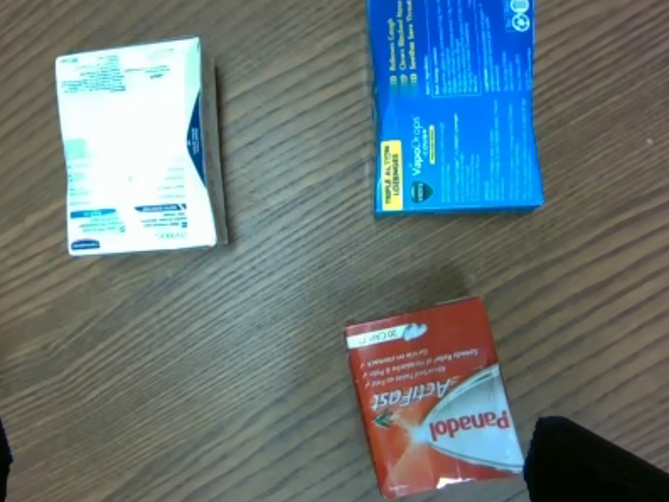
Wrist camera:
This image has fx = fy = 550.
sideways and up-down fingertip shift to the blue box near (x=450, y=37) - 9.4 cm to the right, then 5.3 cm up
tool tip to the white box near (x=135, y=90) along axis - 22.3 cm
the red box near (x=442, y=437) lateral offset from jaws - 8.9 cm to the right
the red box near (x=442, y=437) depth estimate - 26.7 cm
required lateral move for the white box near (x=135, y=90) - Left
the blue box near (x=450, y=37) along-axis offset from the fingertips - 22.1 cm
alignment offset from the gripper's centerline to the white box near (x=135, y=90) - 6.7 cm to the left, then 2.7 cm up
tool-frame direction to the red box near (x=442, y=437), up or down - Down
